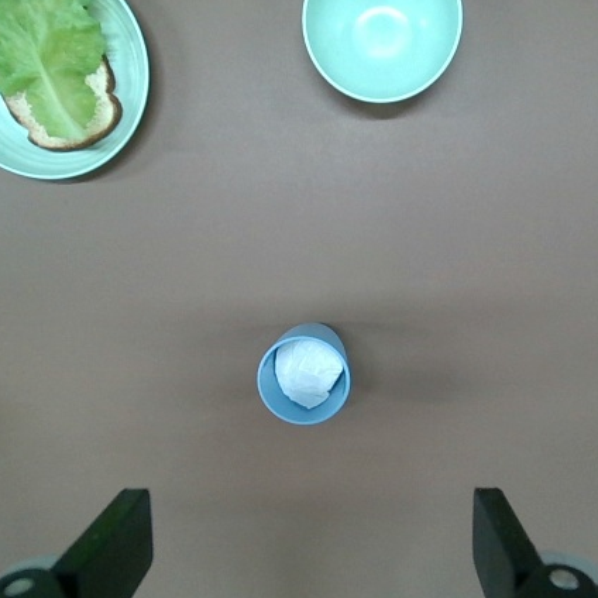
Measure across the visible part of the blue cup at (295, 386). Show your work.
True size ~ 8.9 cm
Opposite edges: (271, 411), (340, 342)
Size in pixels = sqrt((340 - 271)**2 + (411 - 342)**2) = 98 px
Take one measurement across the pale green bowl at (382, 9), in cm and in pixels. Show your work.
True size ~ 13.5 cm
Opposite edges: (303, 26), (461, 26)
Size in pixels = 461 - 303 = 158 px
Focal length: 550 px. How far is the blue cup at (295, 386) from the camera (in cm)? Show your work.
Distance from the camera = focal length * true size / size in pixels = 550 * 8.9 / 98 = 49.9 cm
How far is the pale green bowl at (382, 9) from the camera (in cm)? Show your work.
Distance from the camera = focal length * true size / size in pixels = 550 * 13.5 / 158 = 47.0 cm
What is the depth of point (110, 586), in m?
0.125
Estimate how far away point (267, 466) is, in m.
0.591
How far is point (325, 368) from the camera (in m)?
0.518
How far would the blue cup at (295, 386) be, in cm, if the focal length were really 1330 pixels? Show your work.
Distance from the camera = focal length * true size / size in pixels = 1330 * 8.9 / 98 = 120.8 cm
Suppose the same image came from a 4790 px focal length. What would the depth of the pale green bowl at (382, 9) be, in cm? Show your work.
Distance from the camera = focal length * true size / size in pixels = 4790 * 13.5 / 158 = 409.3 cm
